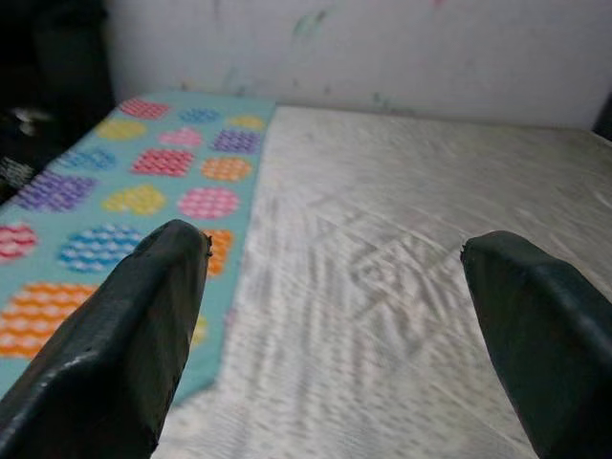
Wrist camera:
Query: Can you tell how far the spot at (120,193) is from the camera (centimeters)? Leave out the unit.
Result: 85.8
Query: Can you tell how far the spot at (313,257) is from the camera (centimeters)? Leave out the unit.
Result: 72.4
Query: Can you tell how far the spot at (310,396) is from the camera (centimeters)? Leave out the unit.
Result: 49.3
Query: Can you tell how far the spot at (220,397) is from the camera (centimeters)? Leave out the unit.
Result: 48.2
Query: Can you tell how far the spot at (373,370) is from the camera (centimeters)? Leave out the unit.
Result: 53.1
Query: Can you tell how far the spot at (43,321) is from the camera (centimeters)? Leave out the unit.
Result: 55.6
